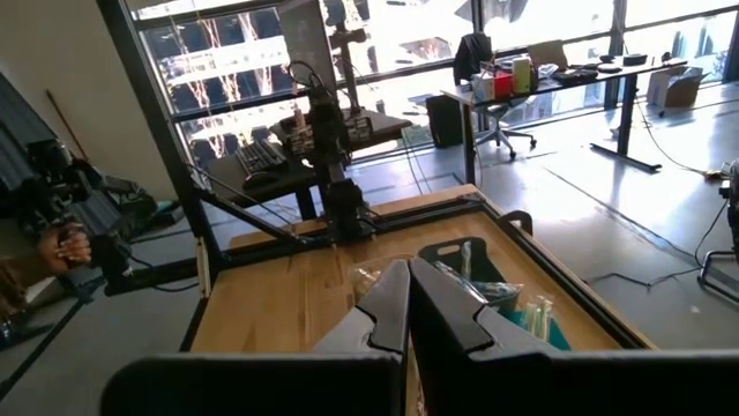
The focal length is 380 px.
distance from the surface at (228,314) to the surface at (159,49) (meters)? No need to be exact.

3.7

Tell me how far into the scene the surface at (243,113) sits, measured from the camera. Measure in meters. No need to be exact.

3.8

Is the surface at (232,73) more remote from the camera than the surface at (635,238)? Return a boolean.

True

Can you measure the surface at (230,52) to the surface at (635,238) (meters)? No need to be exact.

3.7

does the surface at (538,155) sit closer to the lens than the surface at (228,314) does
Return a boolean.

False

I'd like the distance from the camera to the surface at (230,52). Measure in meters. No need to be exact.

3.6

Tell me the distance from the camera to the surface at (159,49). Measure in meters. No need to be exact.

3.5

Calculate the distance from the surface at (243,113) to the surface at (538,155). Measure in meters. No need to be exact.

3.0

